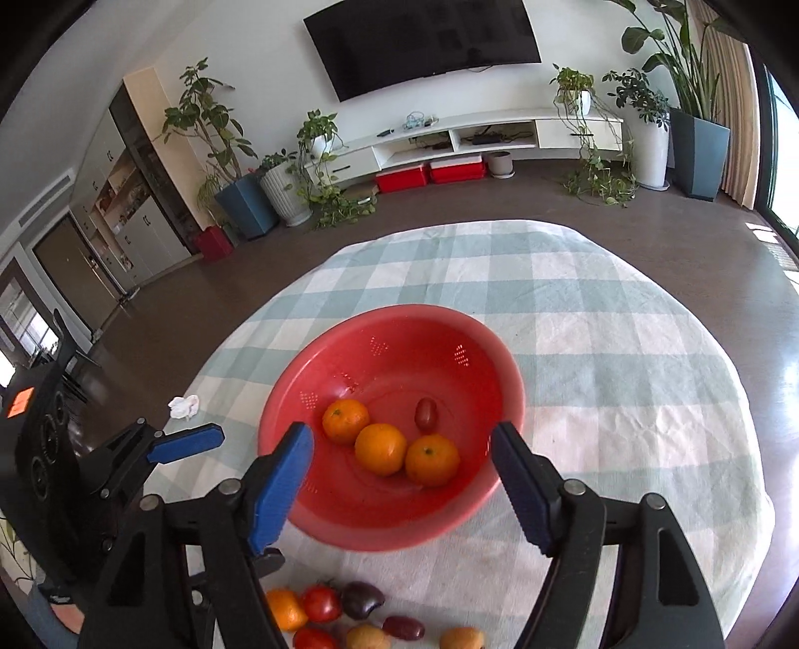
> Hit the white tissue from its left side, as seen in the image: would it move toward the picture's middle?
yes
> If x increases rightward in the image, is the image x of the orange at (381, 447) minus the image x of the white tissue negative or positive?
positive
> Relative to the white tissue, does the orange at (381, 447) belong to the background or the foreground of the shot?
the foreground
